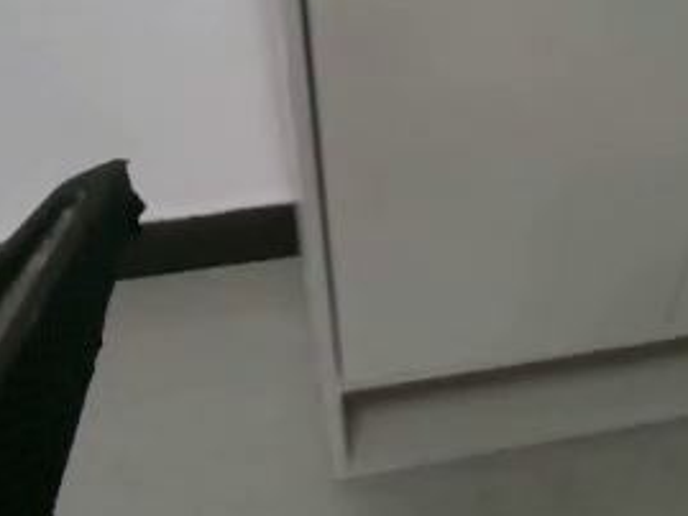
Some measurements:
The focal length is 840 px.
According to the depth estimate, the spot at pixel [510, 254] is 45.8 cm from the camera.
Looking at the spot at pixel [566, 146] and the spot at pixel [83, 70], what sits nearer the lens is the spot at pixel [566, 146].
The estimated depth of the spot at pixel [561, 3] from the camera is 33.9 cm.
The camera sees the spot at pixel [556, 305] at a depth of 50.6 cm.
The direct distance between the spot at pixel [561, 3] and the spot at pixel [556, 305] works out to 21.7 cm.
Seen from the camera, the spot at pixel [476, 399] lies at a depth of 61.0 cm.
